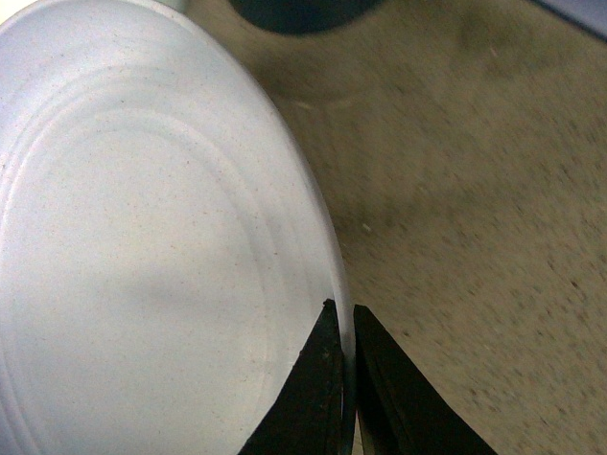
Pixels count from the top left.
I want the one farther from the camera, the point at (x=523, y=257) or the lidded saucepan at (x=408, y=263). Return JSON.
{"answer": null}
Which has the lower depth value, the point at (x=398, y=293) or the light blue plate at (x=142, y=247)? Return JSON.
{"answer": "light blue plate at (x=142, y=247)"}
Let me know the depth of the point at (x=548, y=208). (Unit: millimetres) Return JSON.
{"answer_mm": 241}
